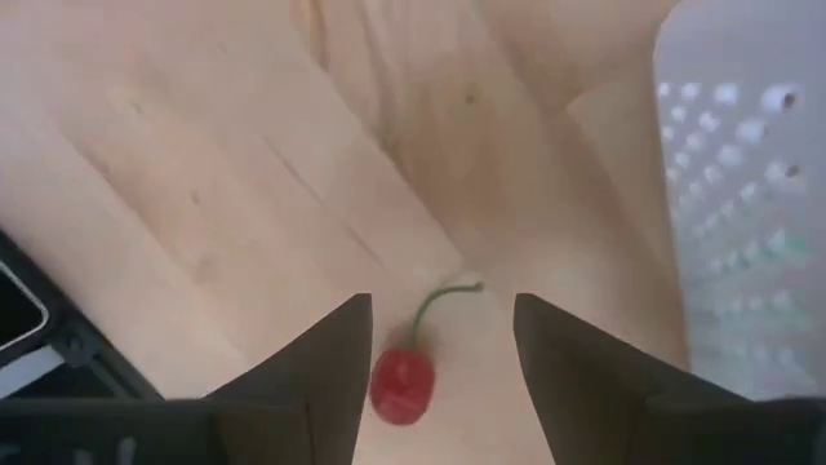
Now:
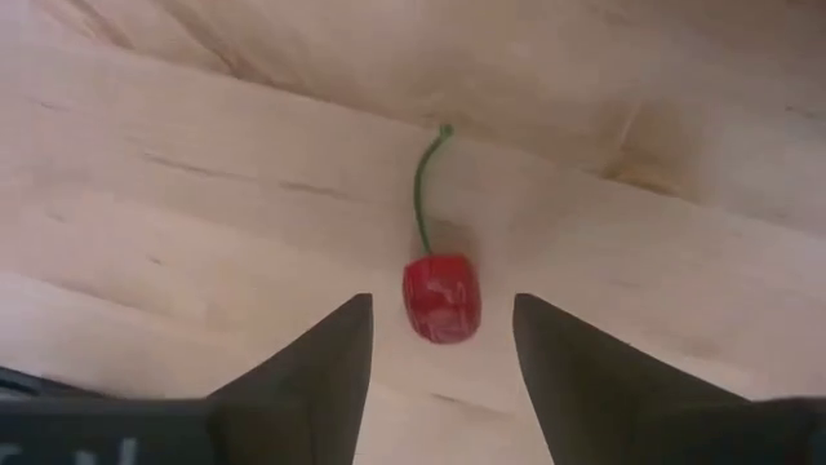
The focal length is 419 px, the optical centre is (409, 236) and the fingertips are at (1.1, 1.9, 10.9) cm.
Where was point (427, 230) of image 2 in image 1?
[420, 325]
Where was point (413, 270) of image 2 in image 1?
[392, 356]
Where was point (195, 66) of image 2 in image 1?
[360, 119]
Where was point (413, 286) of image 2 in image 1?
[388, 368]
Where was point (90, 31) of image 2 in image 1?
[308, 36]
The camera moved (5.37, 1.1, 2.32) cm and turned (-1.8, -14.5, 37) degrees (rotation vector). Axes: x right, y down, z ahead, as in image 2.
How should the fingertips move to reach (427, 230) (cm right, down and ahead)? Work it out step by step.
Match in image 1: (420, 325)
Lens distortion: small
With the camera's turn undone = (420, 325) rotated by (1.8, 14.5, -37) degrees = (572, 257)
Parallax in x = 572 − 427 = 145 px
Pixels from centre = 572 − 409 = 163 px
Depth = (focal length × move right − pixels from centre × move ahead) ÷ parallax = (419 × 5.37 − 163 × 2.32) ÷ 145 = (2250.03 − 378.16) ÷ 145 = 1871.87 ÷ 145 = 12.9 cm
Right of the camera = (x − centre x) × depth ÷ focal length = (427 − 409) × 12.9 ÷ 419 = 0.6 cm
Down from the camera = (y − centre y) × depth ÷ focal length = (230 − 236) × 12.9 ÷ 419 = -0.2 cm
From the fingertips = (right, down, depth) − fingertips = (0.6, -0.2, 12.9) − (1.1, 1.9, 10.9) = (-0.5, -2.1, 2.0) cm
Between the fingers? no
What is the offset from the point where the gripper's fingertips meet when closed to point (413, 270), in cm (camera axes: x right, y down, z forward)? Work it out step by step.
Match in image 1: (392, 356)
Lens distortion: small
With the camera's turn undone = (392, 356) rotated by (1.8, 14.5, -37) degrees = (567, 299)
Parallax in x = 567 − 413 = 154 px
Pixels from centre = 567 − 409 = 158 px
Depth = (focal length × move right − pixels from centre × move ahead) ÷ parallax = (419 × 5.37 − 158 × 2.32) ÷ 154 = (2250.03 − 366.56) ÷ 154 = 1883.47 ÷ 154 = 12.2 cm
Right of the camera = (x − centre x) × depth ÷ focal length = (413 − 409) × 12.2 ÷ 419 = 0.1 cm
Down from the camera = (y − centre y) × depth ÷ focal length = (270 − 236) × 12.2 ÷ 419 = 1.0 cm
From the fingertips = (right, down, depth) − fingertips = (0.1, 1.0, 12.2) − (1.1, 1.9, 10.9) = (-1.0, -0.9, 1.3) cm
Between the fingers? no
